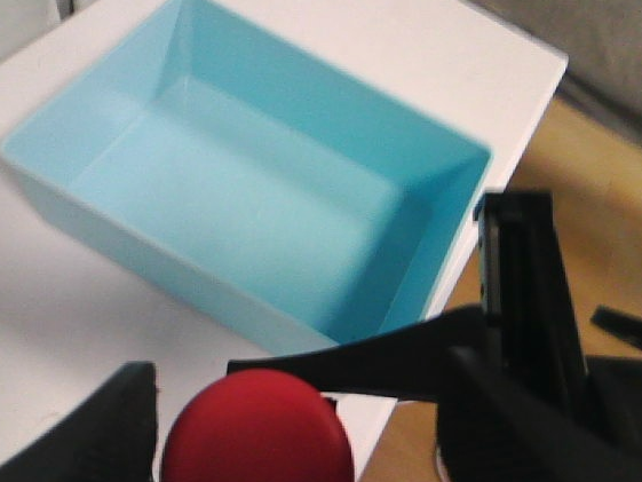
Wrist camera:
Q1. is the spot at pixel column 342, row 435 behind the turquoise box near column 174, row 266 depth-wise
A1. No

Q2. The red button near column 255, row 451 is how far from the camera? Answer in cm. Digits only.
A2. 11.0

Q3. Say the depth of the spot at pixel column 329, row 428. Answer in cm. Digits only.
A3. 10.7

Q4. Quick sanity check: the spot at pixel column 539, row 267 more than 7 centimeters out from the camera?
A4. Yes

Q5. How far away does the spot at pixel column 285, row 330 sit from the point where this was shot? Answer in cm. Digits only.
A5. 39.5

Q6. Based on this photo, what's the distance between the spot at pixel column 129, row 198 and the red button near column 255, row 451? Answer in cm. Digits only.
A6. 40.9

